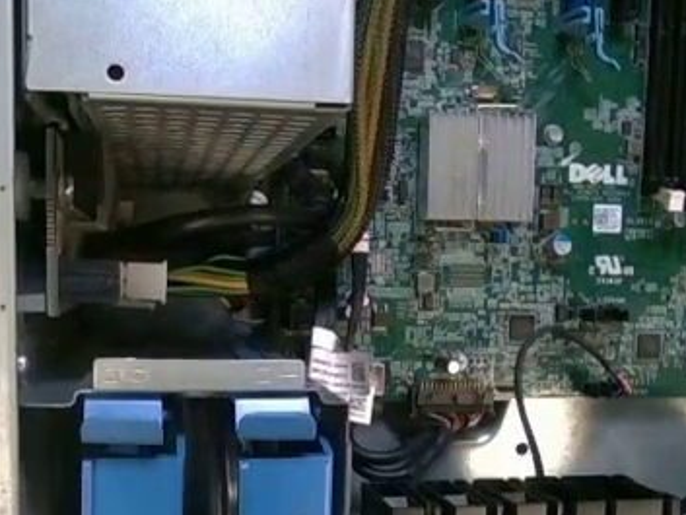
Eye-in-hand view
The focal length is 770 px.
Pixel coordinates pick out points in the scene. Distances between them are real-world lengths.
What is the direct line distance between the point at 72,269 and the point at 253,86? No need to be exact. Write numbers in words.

Six centimetres

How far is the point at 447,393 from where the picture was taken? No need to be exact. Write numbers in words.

Thirty-one centimetres

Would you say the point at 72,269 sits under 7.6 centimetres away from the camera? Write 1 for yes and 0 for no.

0

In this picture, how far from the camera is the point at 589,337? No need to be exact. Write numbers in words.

Thirty-three centimetres

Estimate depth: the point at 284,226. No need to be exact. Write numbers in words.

Twenty-two centimetres

